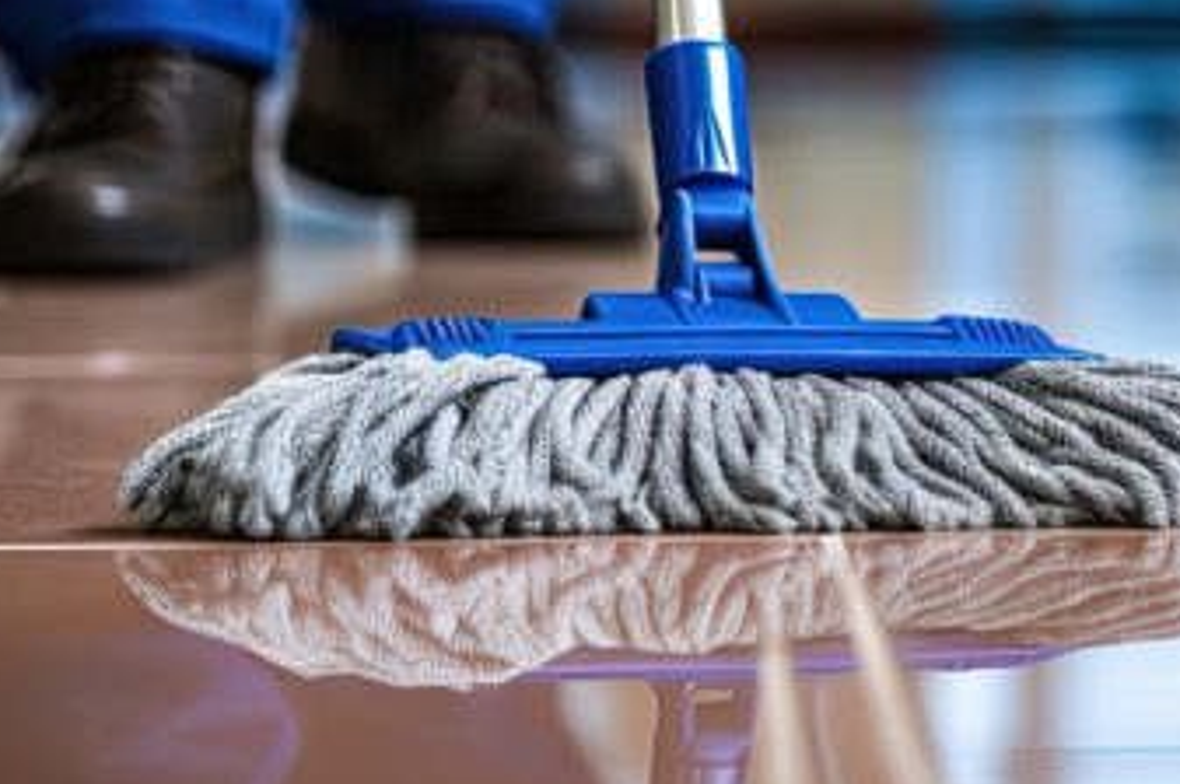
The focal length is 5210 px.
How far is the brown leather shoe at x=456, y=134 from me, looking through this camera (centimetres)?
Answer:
Approximately 269.6 centimetres
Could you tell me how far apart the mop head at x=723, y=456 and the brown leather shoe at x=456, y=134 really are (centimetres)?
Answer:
Approximately 95.9 centimetres
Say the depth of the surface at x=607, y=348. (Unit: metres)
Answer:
Approximately 1.823 metres
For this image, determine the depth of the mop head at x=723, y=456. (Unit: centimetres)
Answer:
Approximately 175.9 centimetres
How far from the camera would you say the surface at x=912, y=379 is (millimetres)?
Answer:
Approximately 1839 millimetres
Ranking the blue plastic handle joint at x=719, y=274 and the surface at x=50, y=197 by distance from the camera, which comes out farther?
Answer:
The surface at x=50, y=197
